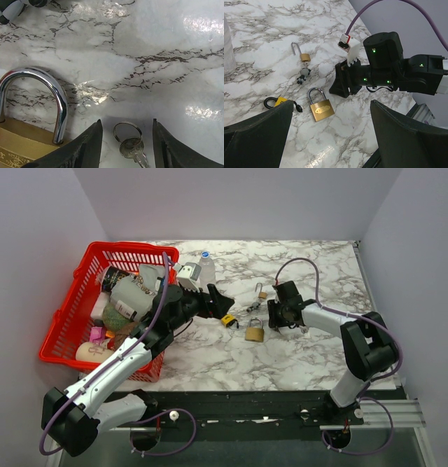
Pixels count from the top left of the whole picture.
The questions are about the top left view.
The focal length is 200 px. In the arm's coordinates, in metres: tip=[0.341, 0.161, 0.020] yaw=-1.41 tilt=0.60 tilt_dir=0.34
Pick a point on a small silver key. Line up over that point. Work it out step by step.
Small silver key: at (135, 149)
Spot straight below the gripper: (128, 125)
Error right in the image ≈ 0.006 m
Error up in the image ≈ -0.021 m
Image right, in the arm's axes = (cos(yaw), sin(yaw)) = (cos(-1.41), sin(-1.41)) = (0.160, -0.987)
Image up, in the arm's axes = (-sin(yaw), cos(yaw)) = (0.987, 0.160)
Move = error right × image right + error up × image up = 0.006 × (0.160, -0.987) + (-0.021) × (0.987, 0.160) = (-0.020, -0.009) m
Goal = tip + move = (0.341, 0.161) + (-0.020, -0.009) = (0.321, 0.152) m
Distance to move = √((-0.020)² + (-0.009)²) = 0.022 m
Lined up before the move (within 0.02 m)? 0.022 ≥ 0.02, so no
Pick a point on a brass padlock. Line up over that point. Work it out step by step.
Brass padlock: at (16, 143)
Spot straight below the gripper: (128, 125)
Error right in the image ≈ -0.082 m
Error up in the image ≈ -0.011 m
Image right, in the arm's axes = (cos(yaw), sin(yaw)) = (cos(-1.41), sin(-1.41)) = (0.160, -0.987)
Image up, in the arm's axes = (-sin(yaw), cos(yaw)) = (0.987, 0.160)
Move = error right × image right + error up × image up = -0.082 × (0.160, -0.987) + (-0.011) × (0.987, 0.160) = (-0.024, 0.079) m
Goal = tip + move = (0.341, 0.161) + (-0.024, 0.079) = (0.317, 0.240) m
Distance to move = √((-0.024)² + 0.079²) = 0.083 m
Lined up before the move (within 0.02 m)? 0.083 ≥ 0.02, so no
